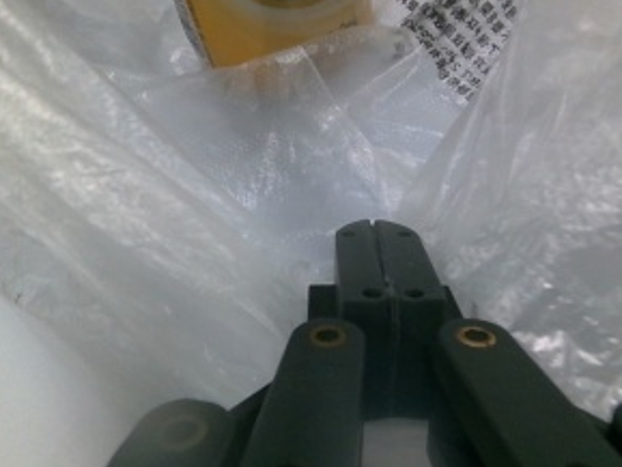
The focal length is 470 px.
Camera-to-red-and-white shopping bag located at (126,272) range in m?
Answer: Not visible
